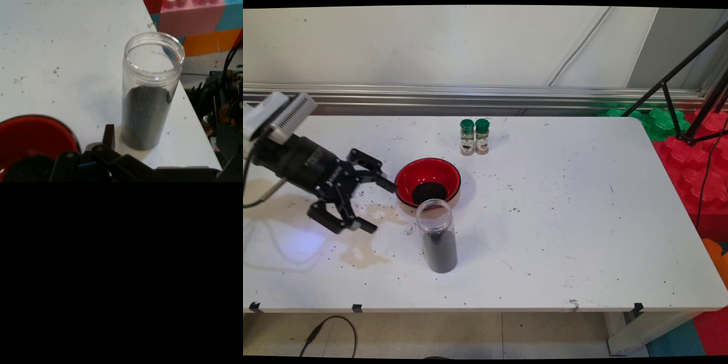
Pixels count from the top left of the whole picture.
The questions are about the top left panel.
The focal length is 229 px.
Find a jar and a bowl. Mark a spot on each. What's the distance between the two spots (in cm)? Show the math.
Jar: at (150, 95), depth: about 23.8 cm
Bowl: at (34, 140), depth: about 34.4 cm
Offset across the image: about 17.3 cm
Depth offset = 34.4 - 23.8 = 10.6 cm
Straight-line distance = sqrt(offset across the image^2 + depth offset^2) = sqrt(17.3^2 + 10.6^2) = 20.3 cm
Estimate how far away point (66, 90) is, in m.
0.43
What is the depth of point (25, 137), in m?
0.34
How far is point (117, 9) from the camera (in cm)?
58.0
